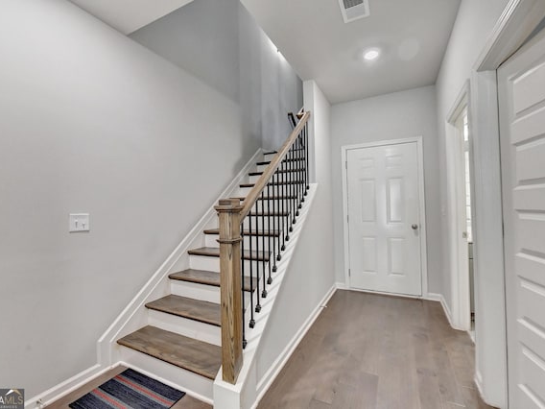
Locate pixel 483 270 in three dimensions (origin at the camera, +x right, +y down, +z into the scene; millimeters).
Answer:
(1243, 388, 1579)

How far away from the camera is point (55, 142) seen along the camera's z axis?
5.51 feet

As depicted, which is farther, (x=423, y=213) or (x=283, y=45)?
(x=423, y=213)

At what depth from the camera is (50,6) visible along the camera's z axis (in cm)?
168

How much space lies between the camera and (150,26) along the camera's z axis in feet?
7.60

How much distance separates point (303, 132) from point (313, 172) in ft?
1.61

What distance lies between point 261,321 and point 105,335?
45.6 inches

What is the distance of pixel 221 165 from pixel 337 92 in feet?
5.76

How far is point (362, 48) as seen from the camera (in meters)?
2.48

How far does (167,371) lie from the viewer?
1.77m

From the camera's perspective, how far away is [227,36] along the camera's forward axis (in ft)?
10.9

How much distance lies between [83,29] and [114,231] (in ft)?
4.73

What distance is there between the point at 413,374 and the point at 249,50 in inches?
162

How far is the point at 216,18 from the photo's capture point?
3.15 m

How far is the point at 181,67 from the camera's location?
2.62 m

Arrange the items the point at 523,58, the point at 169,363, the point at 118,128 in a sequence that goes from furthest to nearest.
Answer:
the point at 118,128
the point at 169,363
the point at 523,58

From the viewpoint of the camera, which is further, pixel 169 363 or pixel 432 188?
pixel 432 188

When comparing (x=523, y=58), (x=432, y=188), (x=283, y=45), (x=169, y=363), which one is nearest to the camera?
(x=523, y=58)

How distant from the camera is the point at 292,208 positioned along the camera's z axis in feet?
8.52

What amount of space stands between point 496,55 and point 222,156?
8.20 ft

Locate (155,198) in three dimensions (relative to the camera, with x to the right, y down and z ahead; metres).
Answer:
(-1.03, -0.05, 2.34)

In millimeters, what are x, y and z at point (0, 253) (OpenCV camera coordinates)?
(-1489, 271, 1445)

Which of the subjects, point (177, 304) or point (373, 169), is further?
point (373, 169)
